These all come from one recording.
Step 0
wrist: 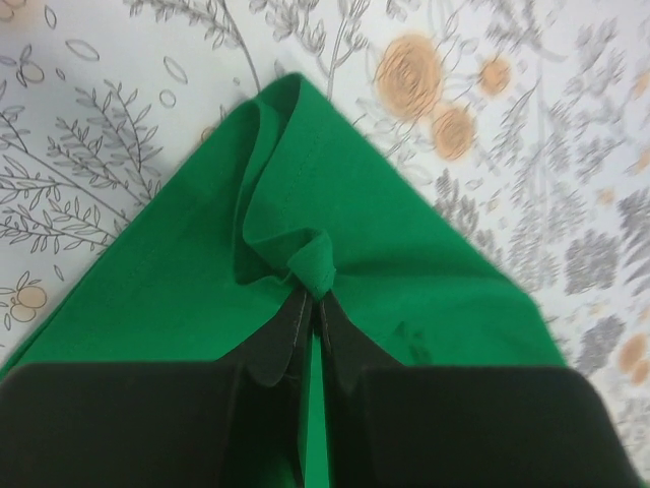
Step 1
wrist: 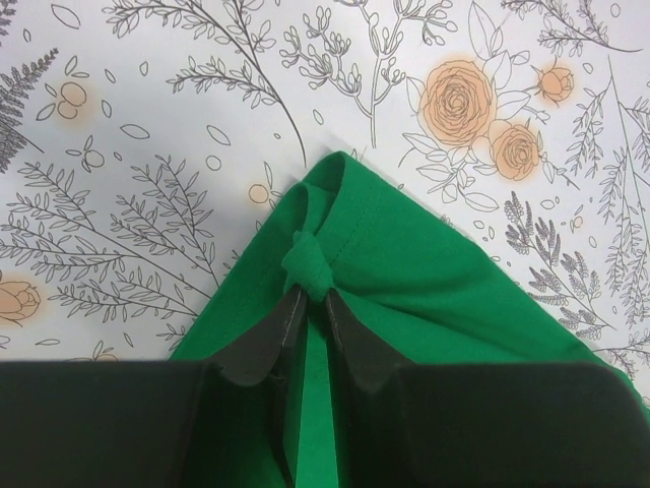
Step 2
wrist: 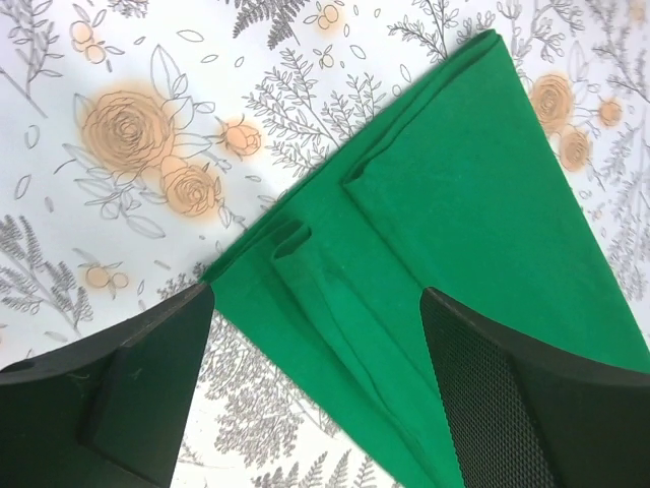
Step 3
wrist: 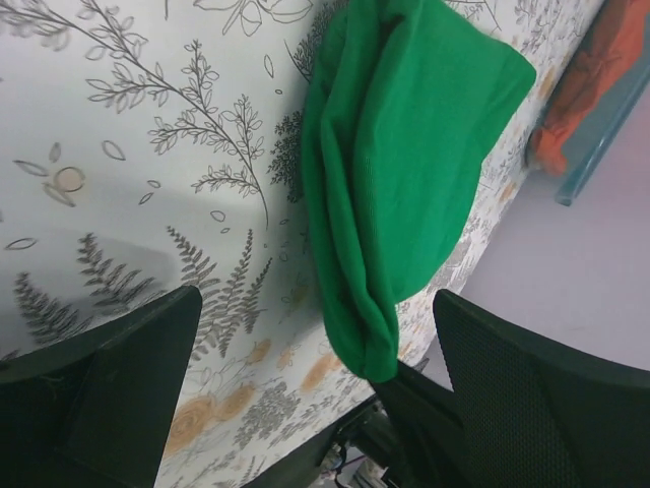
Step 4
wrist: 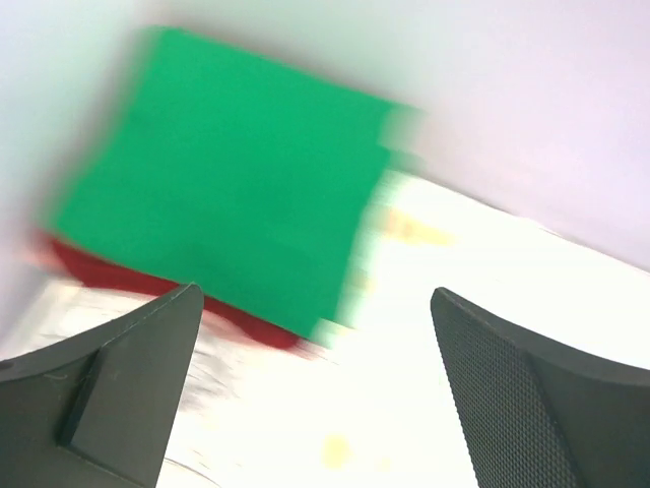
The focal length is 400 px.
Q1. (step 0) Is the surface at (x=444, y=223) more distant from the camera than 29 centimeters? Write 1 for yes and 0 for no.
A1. 0

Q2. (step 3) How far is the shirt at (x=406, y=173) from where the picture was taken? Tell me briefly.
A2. 21.7 centimeters, roughly.

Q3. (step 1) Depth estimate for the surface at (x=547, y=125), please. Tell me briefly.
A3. The camera is 20.0 centimeters from the surface at (x=547, y=125).

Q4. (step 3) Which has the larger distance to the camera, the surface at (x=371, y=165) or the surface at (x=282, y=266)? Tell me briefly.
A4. The surface at (x=282, y=266).

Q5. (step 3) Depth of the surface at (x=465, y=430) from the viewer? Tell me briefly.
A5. 11.7 centimeters.

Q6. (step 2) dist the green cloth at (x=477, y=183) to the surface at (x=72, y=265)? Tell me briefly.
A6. It's about 24.5 centimeters.

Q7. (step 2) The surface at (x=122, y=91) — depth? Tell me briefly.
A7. 19.6 centimeters from the camera.

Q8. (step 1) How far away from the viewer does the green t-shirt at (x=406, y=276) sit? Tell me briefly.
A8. The green t-shirt at (x=406, y=276) sits about 19.1 centimeters away.

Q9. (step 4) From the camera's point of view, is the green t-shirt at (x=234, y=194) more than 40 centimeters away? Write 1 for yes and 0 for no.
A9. 0

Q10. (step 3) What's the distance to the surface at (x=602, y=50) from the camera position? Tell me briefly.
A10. Depth: 49.4 centimeters.

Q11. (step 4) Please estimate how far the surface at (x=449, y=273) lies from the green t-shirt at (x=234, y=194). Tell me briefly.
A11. That's roughly 20.8 centimeters.

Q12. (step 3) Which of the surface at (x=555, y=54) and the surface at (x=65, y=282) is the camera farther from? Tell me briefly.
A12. The surface at (x=555, y=54), it's more distant.

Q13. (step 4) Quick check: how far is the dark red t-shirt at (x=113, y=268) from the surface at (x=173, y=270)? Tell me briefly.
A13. Roughly 5.2 centimeters.

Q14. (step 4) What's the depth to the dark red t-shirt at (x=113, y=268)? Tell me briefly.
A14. About 30.7 centimeters.

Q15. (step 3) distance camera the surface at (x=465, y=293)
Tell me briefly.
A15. About 77.8 centimeters from the camera.

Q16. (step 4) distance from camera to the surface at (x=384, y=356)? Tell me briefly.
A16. The surface at (x=384, y=356) sits about 34.0 centimeters away.

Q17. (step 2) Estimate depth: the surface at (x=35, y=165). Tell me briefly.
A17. Estimated at 19.2 centimeters.

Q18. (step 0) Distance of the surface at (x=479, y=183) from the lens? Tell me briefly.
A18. 23.5 centimeters.

